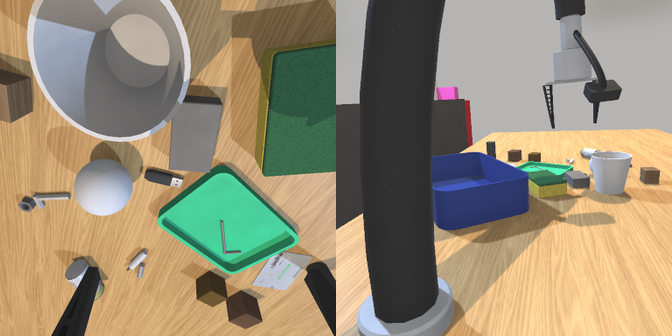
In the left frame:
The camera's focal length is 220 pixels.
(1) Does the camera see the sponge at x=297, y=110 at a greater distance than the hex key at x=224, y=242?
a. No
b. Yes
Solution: a
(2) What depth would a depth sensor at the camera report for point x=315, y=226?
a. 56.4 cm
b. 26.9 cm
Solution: b
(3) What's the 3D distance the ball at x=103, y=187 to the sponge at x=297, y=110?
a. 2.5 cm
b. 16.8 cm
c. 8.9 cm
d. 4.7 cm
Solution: b
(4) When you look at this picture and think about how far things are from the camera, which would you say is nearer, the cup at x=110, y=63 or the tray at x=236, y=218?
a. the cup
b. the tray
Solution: a
